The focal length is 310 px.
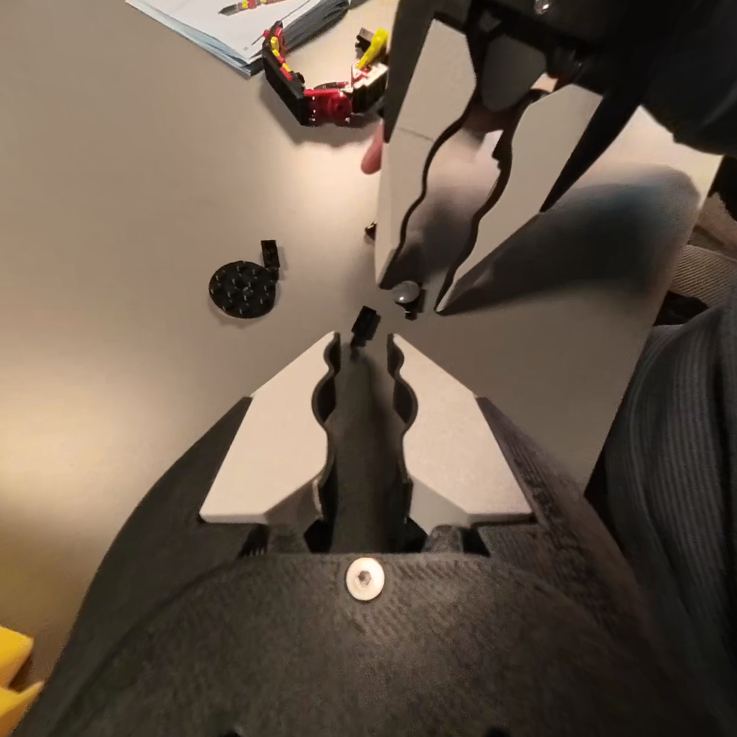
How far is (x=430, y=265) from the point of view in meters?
0.189

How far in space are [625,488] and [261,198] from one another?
0.945 feet

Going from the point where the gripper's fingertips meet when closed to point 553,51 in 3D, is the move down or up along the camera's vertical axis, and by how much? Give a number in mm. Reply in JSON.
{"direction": "up", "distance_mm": 104}

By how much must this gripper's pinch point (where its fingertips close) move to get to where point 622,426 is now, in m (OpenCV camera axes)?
(0.175, 0.055, 0.062)

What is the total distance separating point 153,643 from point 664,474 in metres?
0.247

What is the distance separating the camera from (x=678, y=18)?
0.347 feet

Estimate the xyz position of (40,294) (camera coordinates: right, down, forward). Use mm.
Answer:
(-149, -33, 141)

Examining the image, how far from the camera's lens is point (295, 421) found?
86 mm

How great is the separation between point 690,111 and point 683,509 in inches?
9.03

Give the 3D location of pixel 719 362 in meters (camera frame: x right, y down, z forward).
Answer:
(0.204, -0.003, 0.179)

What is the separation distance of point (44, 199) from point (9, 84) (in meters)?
0.087

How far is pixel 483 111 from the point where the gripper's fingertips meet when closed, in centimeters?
12.7

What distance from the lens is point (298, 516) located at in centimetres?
6.7

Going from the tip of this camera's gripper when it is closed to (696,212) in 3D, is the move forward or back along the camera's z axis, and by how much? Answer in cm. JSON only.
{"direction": "forward", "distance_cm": 10.6}

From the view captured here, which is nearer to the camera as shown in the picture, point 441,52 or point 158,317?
point 441,52

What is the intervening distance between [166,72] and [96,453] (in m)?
0.241

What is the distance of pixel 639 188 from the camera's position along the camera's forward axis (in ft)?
0.836

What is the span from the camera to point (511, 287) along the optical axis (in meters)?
0.195

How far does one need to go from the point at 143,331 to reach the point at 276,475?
119 millimetres

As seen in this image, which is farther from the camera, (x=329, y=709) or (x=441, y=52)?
(x=441, y=52)

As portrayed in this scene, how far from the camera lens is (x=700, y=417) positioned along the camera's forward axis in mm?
177

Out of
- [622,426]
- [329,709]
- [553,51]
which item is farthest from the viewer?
[622,426]

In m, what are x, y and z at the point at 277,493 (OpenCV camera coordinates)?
(-0.020, 0.027, 0.067)

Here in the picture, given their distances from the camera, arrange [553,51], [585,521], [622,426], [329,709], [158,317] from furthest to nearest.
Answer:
[622,426], [158,317], [553,51], [585,521], [329,709]

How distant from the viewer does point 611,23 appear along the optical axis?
105 millimetres

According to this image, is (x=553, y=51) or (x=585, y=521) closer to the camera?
(x=585, y=521)

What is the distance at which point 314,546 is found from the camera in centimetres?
12.8
